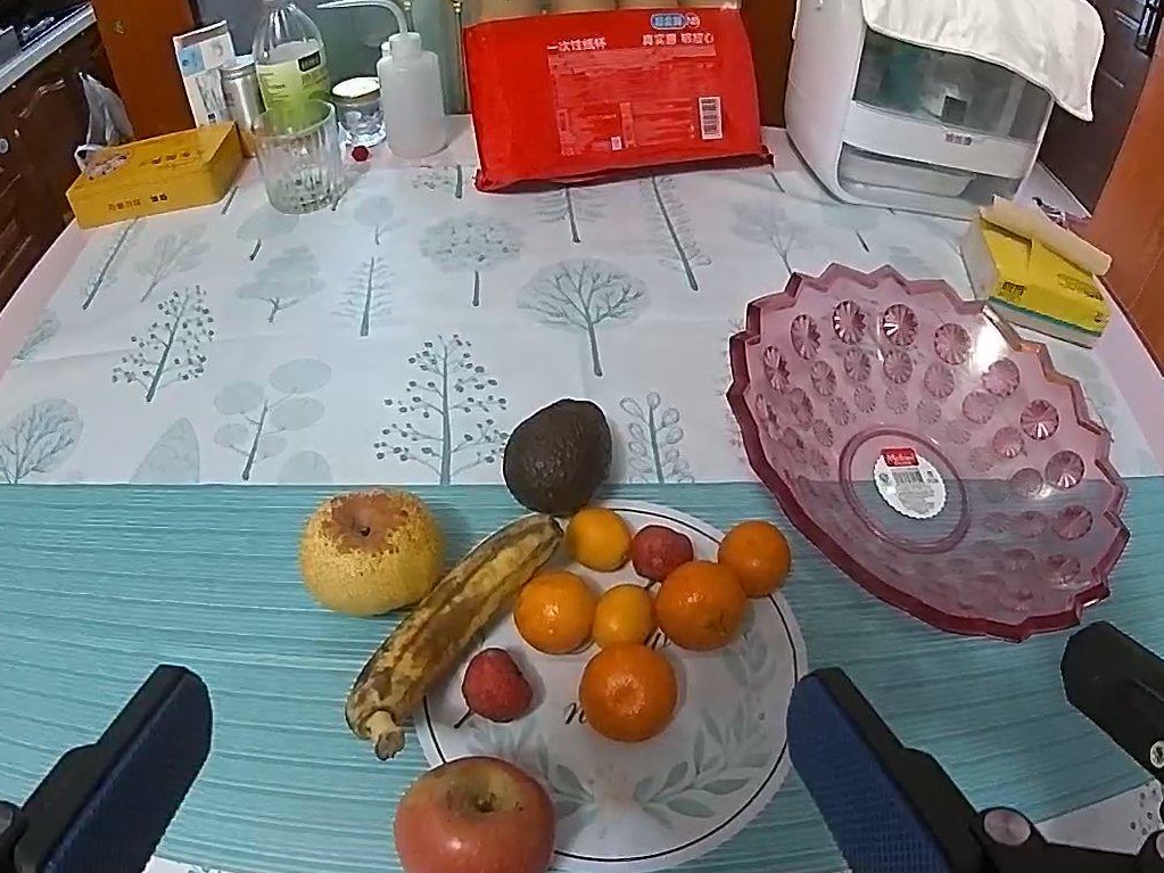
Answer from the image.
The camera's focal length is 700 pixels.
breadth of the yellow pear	0.070 meters
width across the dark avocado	0.056 meters
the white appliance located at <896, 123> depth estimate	0.488 meters
